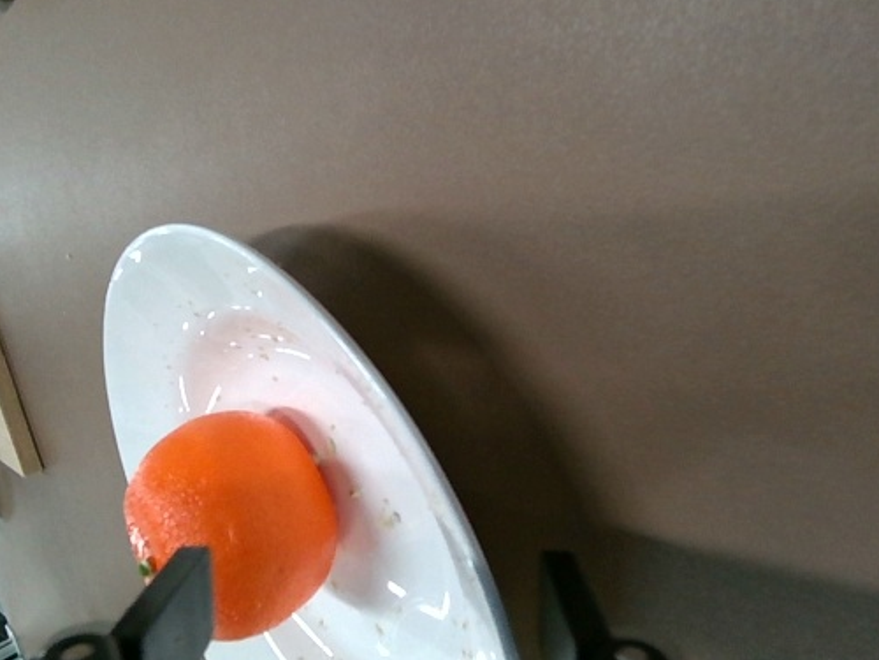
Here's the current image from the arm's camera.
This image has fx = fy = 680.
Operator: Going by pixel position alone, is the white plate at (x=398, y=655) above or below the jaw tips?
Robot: In the picture, the white plate at (x=398, y=655) is below the jaw tips.
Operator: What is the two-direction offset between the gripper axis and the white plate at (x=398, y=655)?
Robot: Move the gripper 2 millimeters right and 64 millimeters down.
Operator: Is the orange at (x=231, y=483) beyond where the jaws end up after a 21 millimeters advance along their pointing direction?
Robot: Yes
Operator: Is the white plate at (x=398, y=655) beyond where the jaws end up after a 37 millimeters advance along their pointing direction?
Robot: Yes
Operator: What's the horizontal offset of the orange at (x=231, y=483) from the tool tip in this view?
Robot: Estimate: 49 millimeters left.
